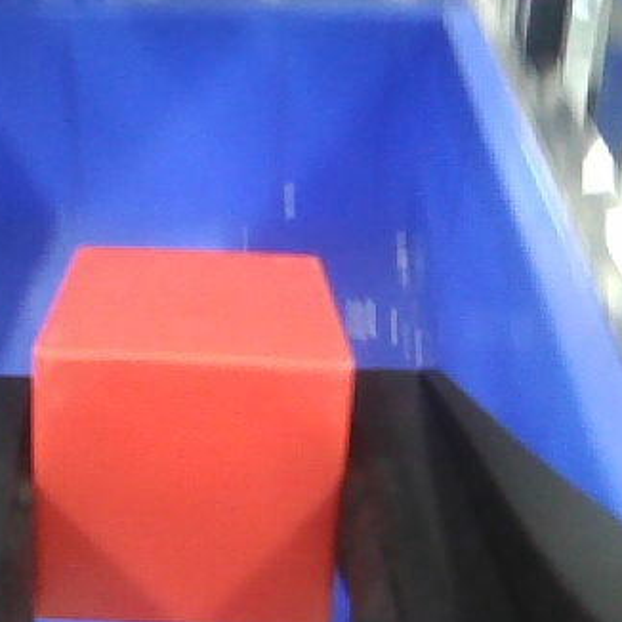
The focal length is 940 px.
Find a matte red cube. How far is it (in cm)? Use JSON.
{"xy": [195, 371], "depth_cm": 10.2}
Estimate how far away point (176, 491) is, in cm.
10.6
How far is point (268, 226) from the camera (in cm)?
64.9
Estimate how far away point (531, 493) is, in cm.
8.5
